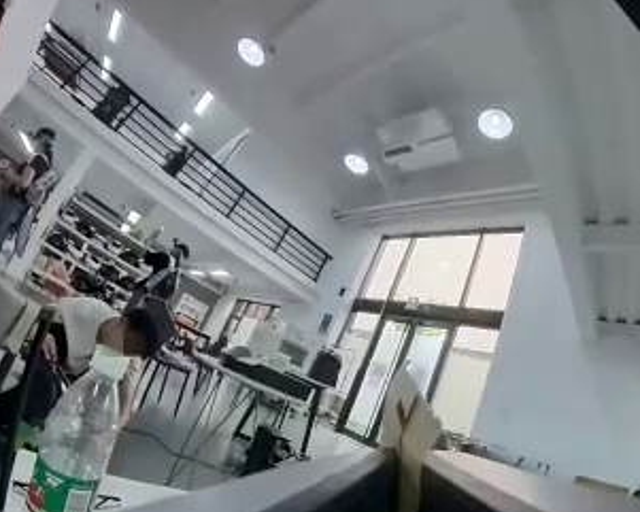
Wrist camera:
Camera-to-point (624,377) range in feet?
8 ft, roughly.
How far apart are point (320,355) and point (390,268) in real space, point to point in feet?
Best guess: 8 ft.
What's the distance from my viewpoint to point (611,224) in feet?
Estimated at 6 ft.
